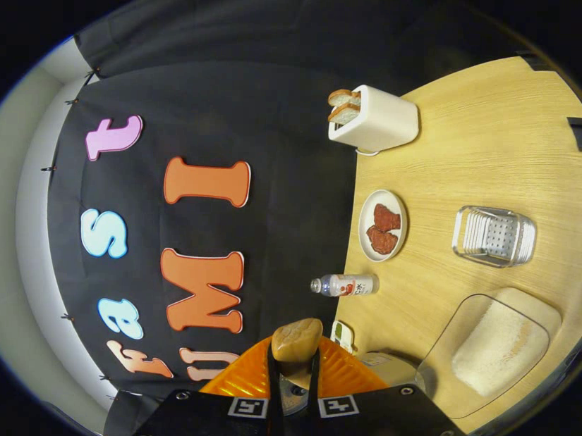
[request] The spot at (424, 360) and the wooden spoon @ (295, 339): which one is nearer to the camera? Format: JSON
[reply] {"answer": "wooden spoon @ (295, 339)"}
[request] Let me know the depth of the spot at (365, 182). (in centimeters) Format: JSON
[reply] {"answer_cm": 72.0}
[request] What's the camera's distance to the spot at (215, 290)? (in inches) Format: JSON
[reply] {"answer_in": 28.5}
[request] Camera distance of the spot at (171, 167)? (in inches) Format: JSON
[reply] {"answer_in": 26.5}
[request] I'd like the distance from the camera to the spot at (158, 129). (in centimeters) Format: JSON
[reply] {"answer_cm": 64.7}
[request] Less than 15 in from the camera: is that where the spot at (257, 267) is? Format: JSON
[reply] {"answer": false}
